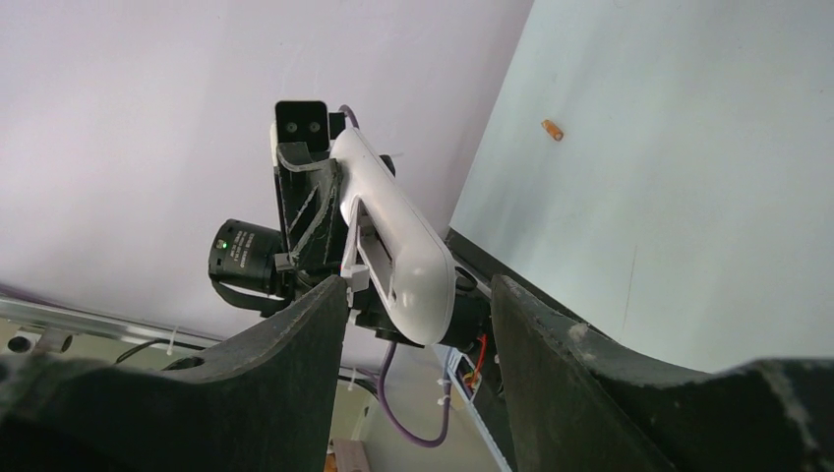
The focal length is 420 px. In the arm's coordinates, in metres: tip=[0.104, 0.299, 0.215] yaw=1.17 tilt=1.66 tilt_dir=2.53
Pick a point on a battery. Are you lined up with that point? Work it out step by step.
Battery: pixel (553, 129)
Where the gripper would land, going straight down: (424, 287)
Error right in the image ≈ -0.027 m (measured parallel to the ground, though from here the point appears right of the landing spot)
Error up in the image ≈ 0.353 m
Image right, in the arm's axes = (cos(yaw), sin(yaw)) = (cos(1.17), sin(1.17)) = (0.390, 0.921)
Image up, in the arm's axes = (-sin(yaw), cos(yaw)) = (-0.921, 0.390)
Move = error right × image right + error up × image up = -0.027 × (0.390, 0.921) + 0.353 × (-0.921, 0.390) = (-0.336, 0.113) m
Goal = tip + move = (0.104, 0.299) + (-0.336, 0.113) = (-0.232, 0.412) m
Distance to move = √((-0.336)² + 0.113²) = 0.354 m
Lined up (within 0.02 m)? 0.354 ≥ 0.02, so no
